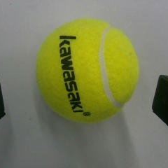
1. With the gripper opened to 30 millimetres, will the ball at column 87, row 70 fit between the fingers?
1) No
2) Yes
1
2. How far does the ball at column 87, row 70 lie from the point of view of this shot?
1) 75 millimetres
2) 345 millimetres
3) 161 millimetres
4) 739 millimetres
1
